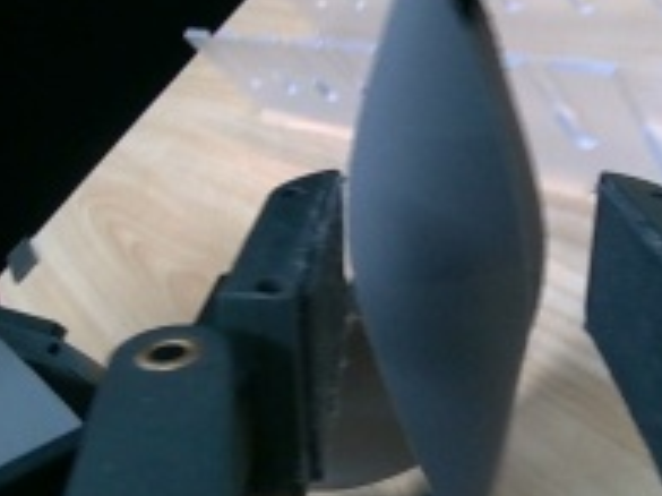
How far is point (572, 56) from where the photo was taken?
0.313 m

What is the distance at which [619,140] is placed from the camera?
227mm

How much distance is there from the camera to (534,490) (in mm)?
218

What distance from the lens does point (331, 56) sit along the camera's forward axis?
1.059 feet

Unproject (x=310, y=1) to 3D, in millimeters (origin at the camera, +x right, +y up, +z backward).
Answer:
(-11, 149, -442)

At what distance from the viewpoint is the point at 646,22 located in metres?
0.265

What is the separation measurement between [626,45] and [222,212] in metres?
0.237

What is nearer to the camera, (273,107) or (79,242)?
(273,107)

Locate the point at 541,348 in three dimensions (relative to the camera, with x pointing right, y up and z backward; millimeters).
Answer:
(71, -33, -243)

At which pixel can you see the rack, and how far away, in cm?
(609, 39), 28.8 cm

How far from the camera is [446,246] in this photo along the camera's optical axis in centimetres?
9.4

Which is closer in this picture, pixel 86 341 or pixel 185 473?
pixel 185 473

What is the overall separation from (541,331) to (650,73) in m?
0.115

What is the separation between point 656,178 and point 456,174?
0.559 feet

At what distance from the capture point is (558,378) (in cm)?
23.3

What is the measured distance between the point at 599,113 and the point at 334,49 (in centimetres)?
13.2

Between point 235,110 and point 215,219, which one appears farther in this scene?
point 235,110

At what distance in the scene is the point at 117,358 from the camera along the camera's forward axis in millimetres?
75
